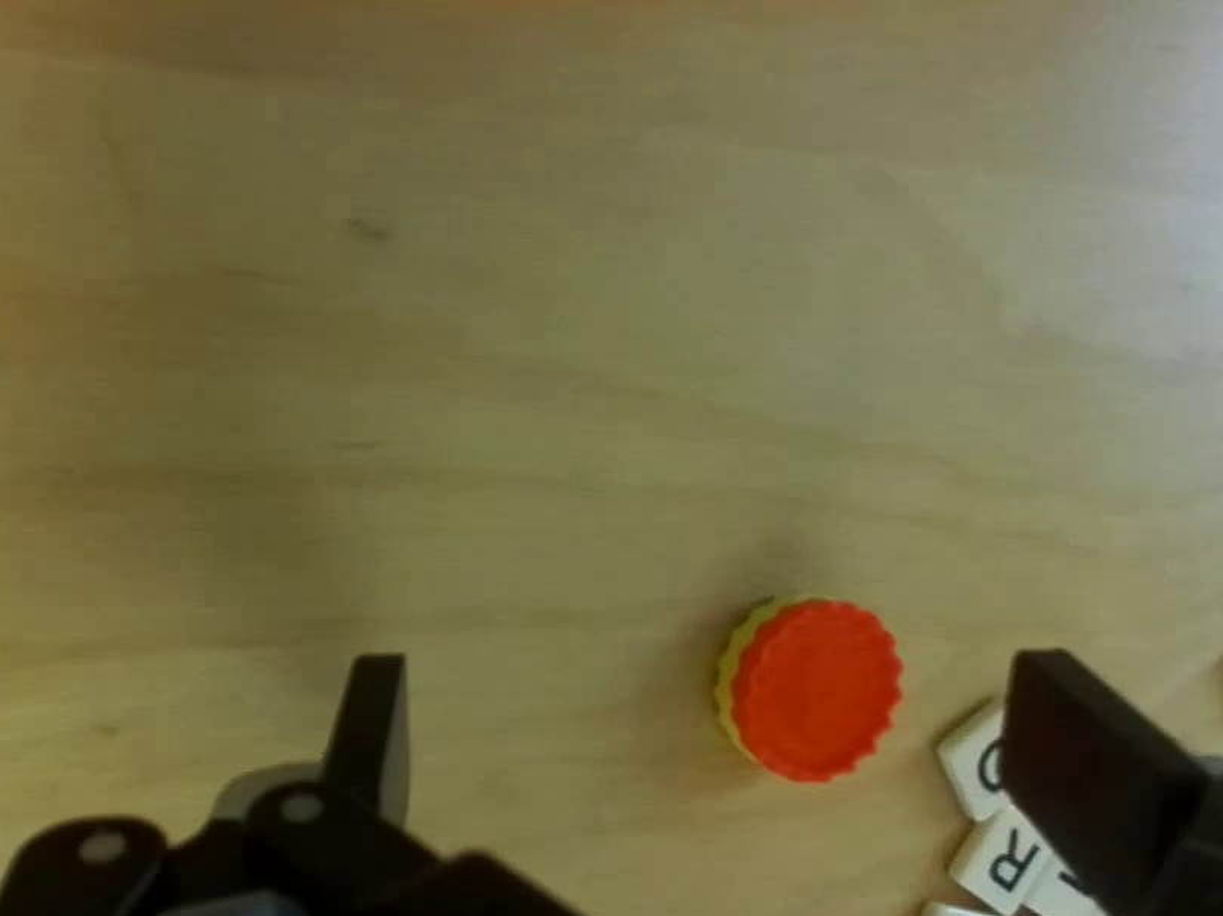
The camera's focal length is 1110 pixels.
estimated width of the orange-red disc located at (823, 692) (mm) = 34
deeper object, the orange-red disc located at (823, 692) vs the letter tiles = letter tiles
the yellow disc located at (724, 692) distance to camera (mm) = 191
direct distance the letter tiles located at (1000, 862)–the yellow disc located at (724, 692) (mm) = 78
